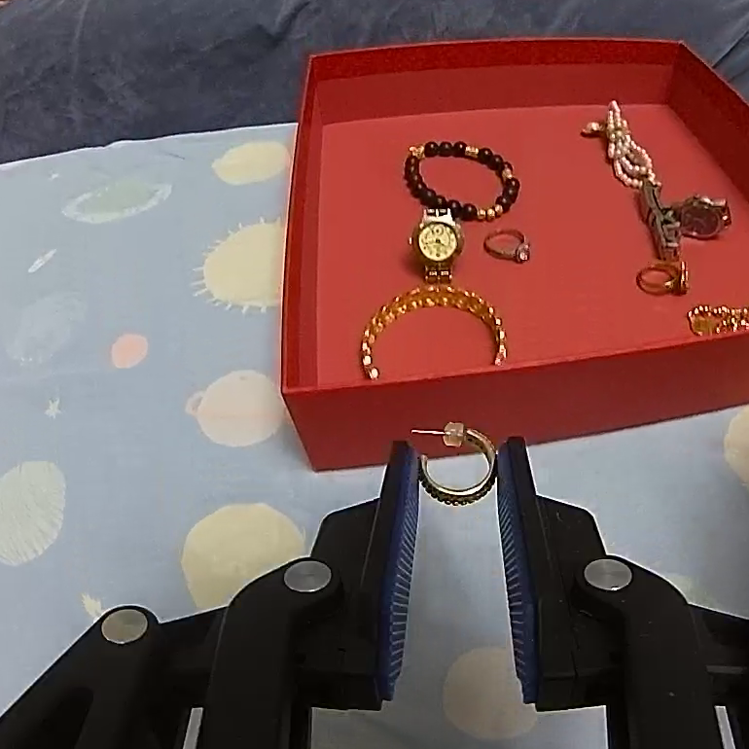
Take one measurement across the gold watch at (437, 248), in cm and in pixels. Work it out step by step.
Physical span ≈ 3.1 cm
Edge pixels: (437, 210), (437, 281)
Span in the image = 281 − 210 = 71 px
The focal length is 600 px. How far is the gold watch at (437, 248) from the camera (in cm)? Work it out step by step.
Depth = focal length × physical span / span in the image = 600 × 3.1 / 71 = 26.2 cm
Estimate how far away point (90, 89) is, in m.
0.74
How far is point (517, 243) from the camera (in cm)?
28.5
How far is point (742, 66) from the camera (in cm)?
75.2
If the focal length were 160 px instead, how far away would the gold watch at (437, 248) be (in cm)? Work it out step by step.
Depth = focal length × physical span / span in the image = 160 × 3.1 / 71 = 7.0 cm
